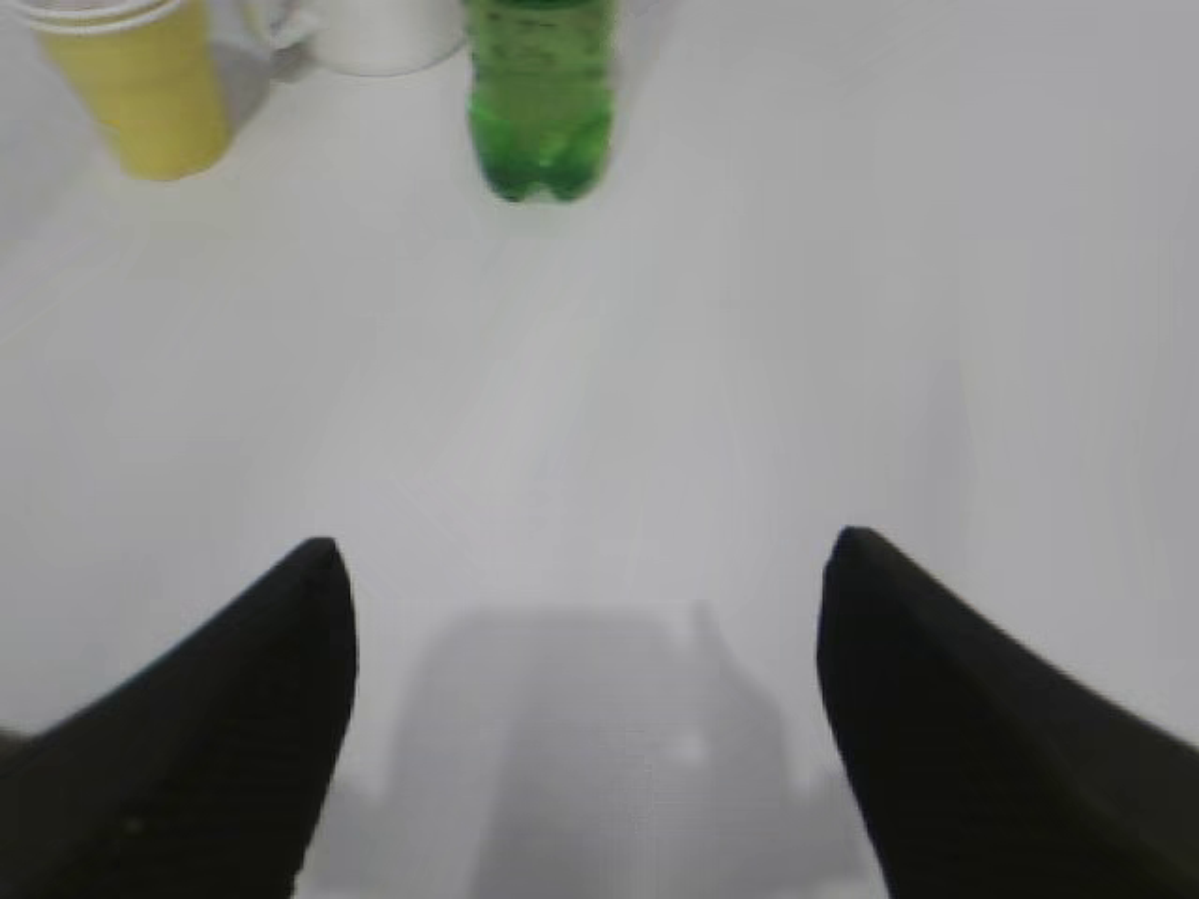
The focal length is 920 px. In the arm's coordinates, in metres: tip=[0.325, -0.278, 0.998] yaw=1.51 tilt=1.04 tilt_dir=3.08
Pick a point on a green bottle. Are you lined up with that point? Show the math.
Green bottle: pixel (544, 51)
Going straight down, the gripper lands at: (588, 819)
Gap right in the image ≈ -0.011 m
Gap up in the image ≈ 0.205 m
Image right, in the arm's axes = (cos(yaw), sin(yaw)) = (cos(1.51), sin(1.51)) = (0.061, 0.998)
Image up, in the arm's axes = (-sin(yaw), cos(yaw)) = (-0.998, 0.061)
Move = gap right · image right + gap up · image up = -0.011 · (0.061, 0.998) + 0.205 · (-0.998, 0.061) = (-0.205, 0.002) m
New position = tip + move = (0.325, -0.278) + (-0.205, 0.002) = (0.120, -0.276) m
Distance to move = √((-0.205)² + 0.002²) = 0.205 m
Lined up (within 0.02 m)? 0.205 ≥ 0.02, so no
